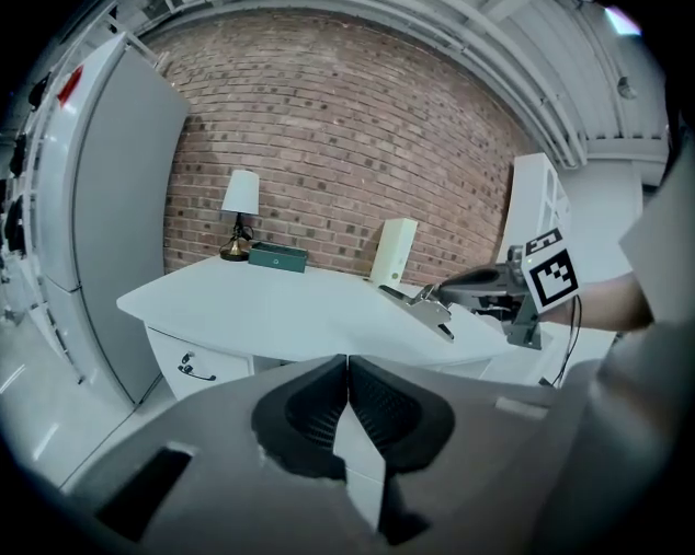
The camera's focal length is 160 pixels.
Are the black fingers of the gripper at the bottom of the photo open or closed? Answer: The gripper's fingers are closed, with their tips together.
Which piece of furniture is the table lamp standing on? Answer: The white desk
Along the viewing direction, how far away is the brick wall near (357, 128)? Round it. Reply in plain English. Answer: It's 66 cm away.
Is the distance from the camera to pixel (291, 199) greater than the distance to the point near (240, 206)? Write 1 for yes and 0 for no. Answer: 1
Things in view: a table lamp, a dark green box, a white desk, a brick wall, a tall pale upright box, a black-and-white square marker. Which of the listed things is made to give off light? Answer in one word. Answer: Lamp
